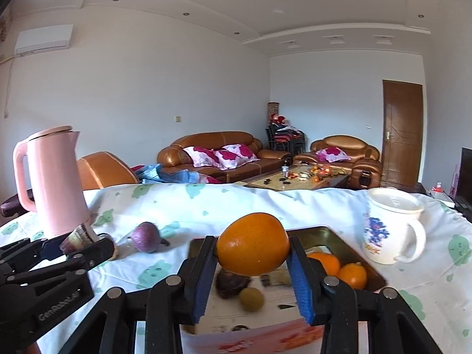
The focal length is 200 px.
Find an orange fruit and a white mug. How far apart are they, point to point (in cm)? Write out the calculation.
Orange fruit: at (254, 245), depth ~ 9.7 cm
White mug: at (392, 217), depth ~ 22.2 cm
Difference across the image ~ 18.8 cm
Depth difference = 22.2 - 9.7 = 12.5 cm
Total distance = sqrt(difference across the image**2 + depth difference**2) = sqrt(18.8**2 + 12.5**2) = 22.6 cm
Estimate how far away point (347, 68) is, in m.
3.40
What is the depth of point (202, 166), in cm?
239.6
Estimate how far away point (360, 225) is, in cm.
33.3
